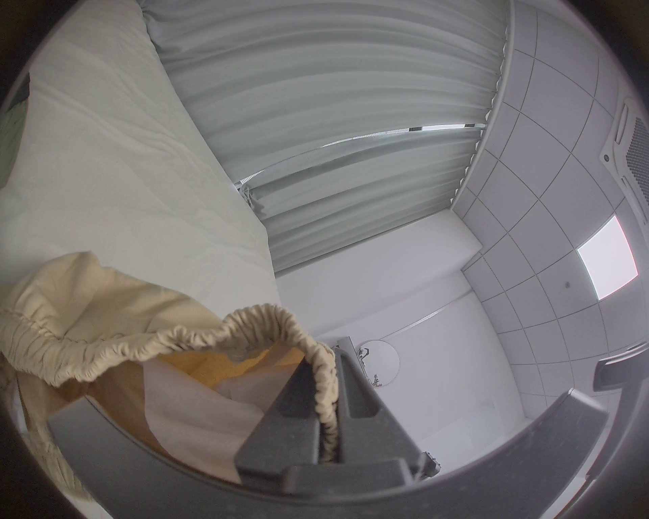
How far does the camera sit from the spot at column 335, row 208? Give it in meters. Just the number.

1.647

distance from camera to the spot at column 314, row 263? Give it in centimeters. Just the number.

226.0

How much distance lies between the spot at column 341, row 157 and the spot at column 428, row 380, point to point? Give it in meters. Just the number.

2.960

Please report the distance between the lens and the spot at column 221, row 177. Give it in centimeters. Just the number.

90.5

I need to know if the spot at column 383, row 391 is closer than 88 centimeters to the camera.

No

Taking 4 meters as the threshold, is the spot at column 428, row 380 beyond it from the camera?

No

